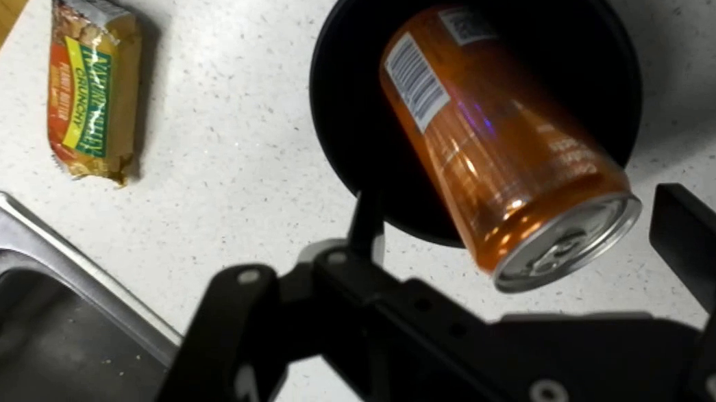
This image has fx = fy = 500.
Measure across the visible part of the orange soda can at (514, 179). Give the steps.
Real span ≈ 10.4 cm
Endpoints: (389, 41), (588, 261)
Apparent span = √((588 - 389)² + (261 - 41)²) = 297 px
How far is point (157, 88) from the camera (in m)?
0.276
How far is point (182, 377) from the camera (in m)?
0.082
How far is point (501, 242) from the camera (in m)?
0.142
